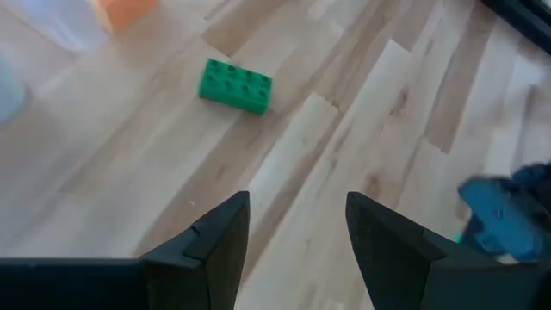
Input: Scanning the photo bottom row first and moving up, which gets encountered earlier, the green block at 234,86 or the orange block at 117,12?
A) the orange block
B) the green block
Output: B
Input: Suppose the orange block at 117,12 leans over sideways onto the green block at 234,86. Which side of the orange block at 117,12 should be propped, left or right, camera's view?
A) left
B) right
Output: B
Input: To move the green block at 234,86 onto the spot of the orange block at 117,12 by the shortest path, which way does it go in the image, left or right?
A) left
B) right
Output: A
